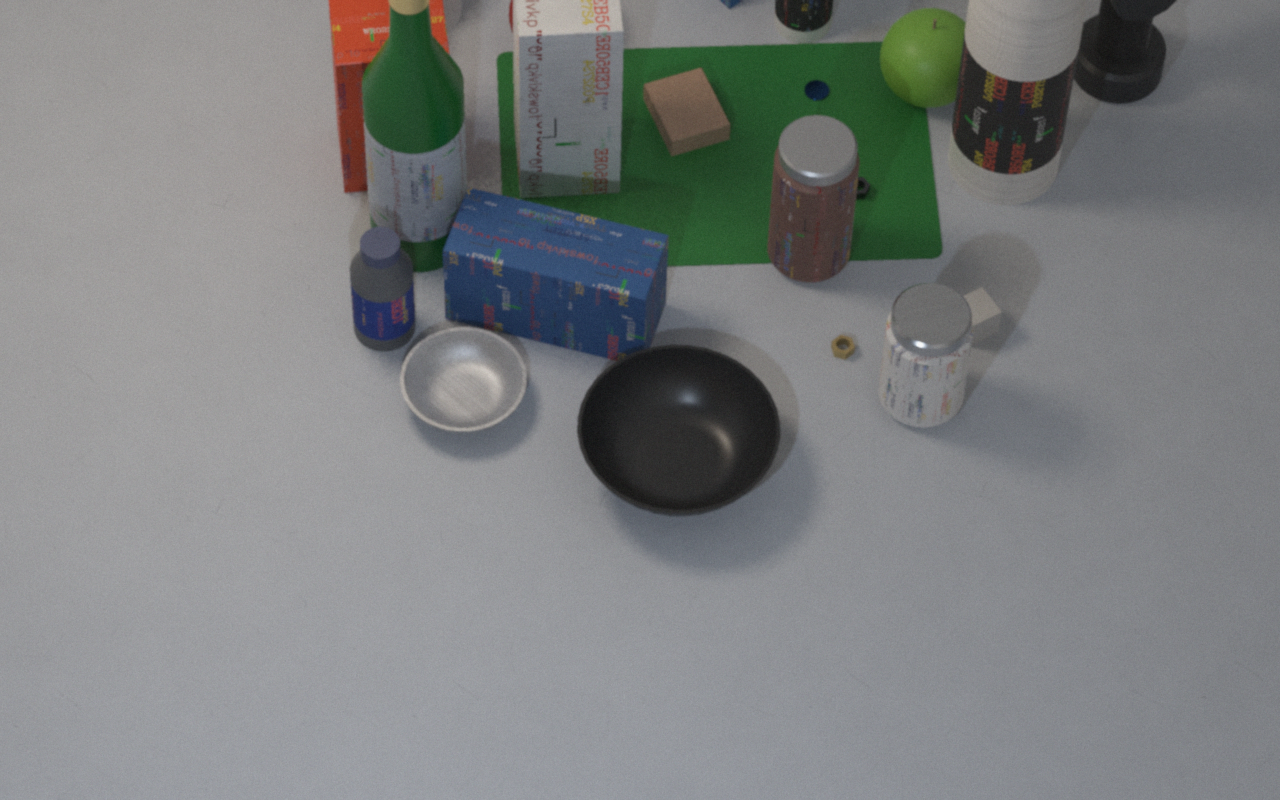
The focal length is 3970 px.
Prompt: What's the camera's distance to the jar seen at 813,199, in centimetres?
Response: 299

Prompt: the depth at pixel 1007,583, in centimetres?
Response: 293

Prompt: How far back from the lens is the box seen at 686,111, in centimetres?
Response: 315

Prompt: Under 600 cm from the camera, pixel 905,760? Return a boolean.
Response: true

